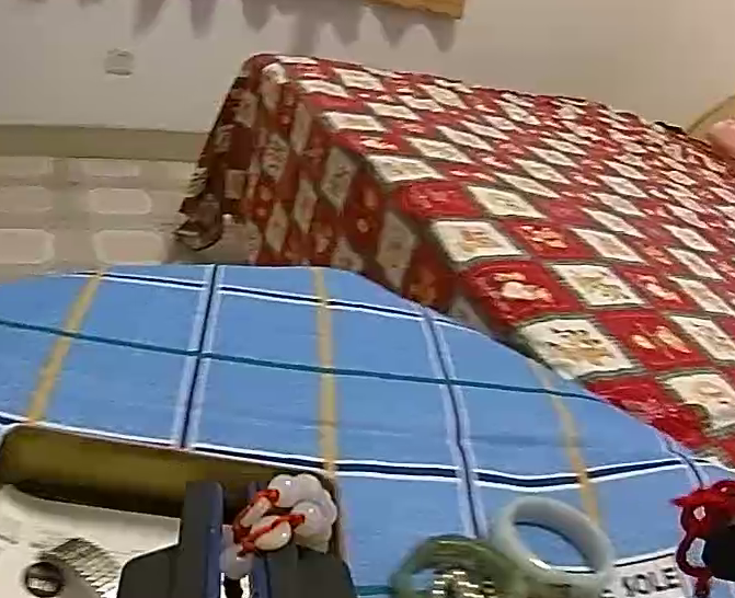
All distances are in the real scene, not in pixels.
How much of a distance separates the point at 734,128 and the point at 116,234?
188.2 centimetres

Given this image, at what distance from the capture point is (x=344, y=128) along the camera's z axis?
3.203 ft

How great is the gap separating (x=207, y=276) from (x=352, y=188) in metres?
0.48

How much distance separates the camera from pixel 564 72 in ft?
8.70

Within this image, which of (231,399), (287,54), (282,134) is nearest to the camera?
(231,399)

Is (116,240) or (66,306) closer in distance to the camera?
(66,306)

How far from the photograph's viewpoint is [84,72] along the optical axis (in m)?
2.00

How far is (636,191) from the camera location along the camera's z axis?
1137mm

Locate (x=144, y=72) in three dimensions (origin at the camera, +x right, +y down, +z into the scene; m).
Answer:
(-0.721, -0.768, 2.083)

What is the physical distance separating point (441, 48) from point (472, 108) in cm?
122.6

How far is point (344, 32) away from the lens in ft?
7.47

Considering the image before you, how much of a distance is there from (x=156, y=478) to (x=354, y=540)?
0.10 metres

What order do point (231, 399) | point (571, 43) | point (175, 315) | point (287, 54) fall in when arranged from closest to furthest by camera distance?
point (231, 399), point (175, 315), point (287, 54), point (571, 43)

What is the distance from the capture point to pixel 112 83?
2.06 meters

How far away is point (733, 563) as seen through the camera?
153mm

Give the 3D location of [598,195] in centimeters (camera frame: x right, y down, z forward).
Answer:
(37.6, -16.4, 103.3)

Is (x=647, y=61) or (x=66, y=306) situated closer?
(x=66, y=306)

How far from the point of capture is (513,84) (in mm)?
2616

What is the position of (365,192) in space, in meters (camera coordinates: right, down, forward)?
(-0.001, -0.140, 0.884)

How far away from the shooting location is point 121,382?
13.86 inches

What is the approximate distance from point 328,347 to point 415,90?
101.7cm

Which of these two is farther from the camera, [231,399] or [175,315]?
[175,315]

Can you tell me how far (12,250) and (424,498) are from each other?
1530 mm
